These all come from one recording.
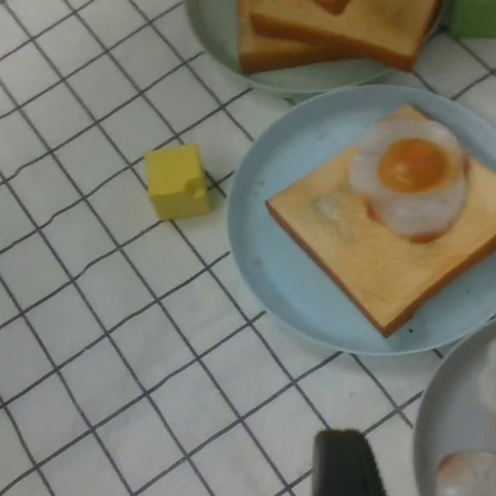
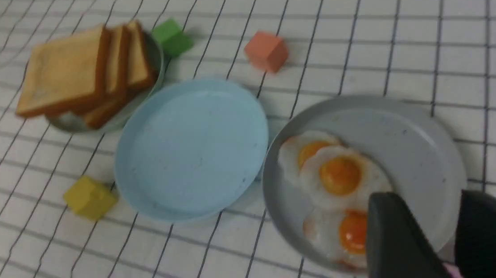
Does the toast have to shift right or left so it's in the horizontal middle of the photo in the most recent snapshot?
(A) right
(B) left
(A)

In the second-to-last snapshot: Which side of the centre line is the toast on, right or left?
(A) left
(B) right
(B)

